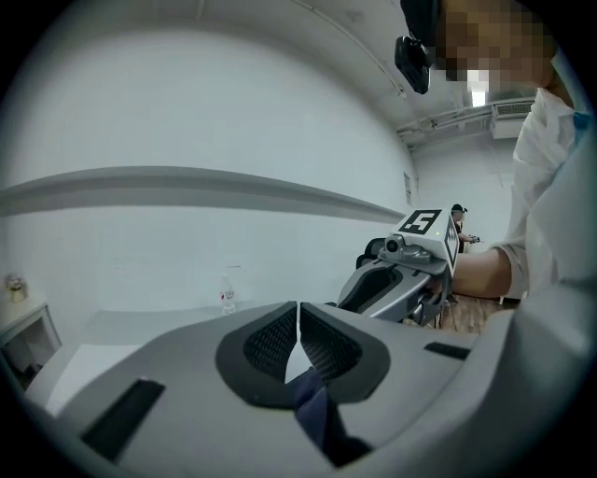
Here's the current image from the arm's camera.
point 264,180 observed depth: 30.1 inches
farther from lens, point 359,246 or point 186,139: Point 359,246
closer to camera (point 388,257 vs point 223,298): Point 388,257
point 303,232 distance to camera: 40.9 inches
